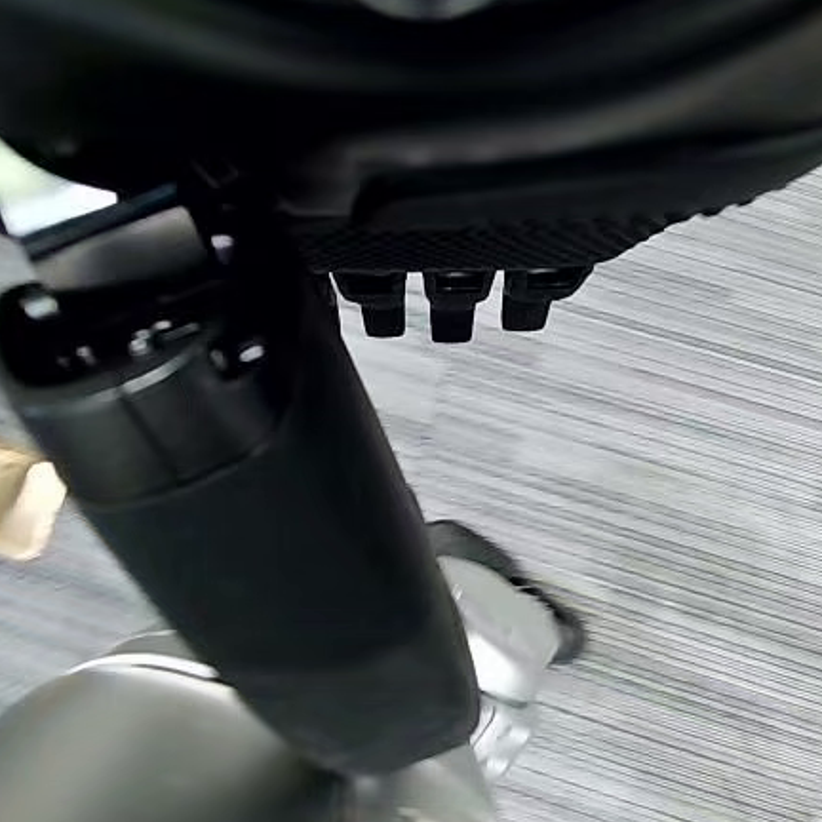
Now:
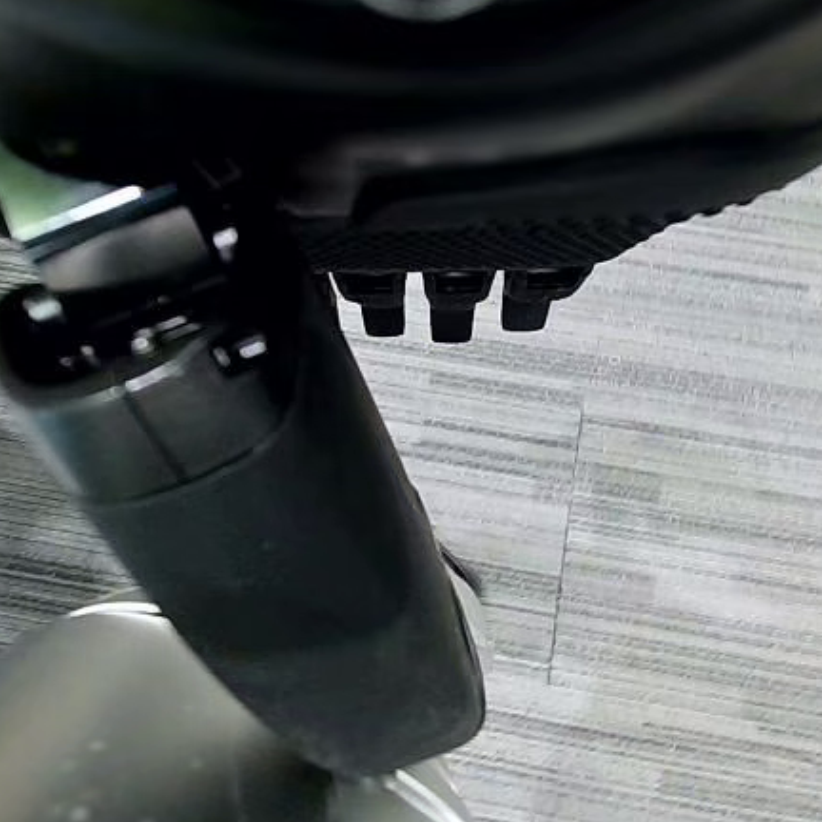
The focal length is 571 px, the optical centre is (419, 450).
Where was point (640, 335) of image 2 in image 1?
hidden
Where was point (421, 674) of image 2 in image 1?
on the gripper
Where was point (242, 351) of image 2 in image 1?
on the gripper
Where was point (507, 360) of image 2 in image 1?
hidden
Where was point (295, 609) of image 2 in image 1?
on the gripper
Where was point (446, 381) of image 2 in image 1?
hidden
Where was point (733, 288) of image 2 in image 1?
hidden
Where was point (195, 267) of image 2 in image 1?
on the gripper
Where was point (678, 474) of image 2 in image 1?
[554, 347]
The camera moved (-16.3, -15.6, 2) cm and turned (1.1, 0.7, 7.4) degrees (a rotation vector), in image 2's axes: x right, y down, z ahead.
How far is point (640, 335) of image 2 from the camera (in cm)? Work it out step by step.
Match in image 1: hidden, so can't triangulate
Depth ≈ 69.7 cm
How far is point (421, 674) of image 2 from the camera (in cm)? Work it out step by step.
Match in image 1: it moves with the camera, so can't triangulate
Depth ≈ 9.3 cm
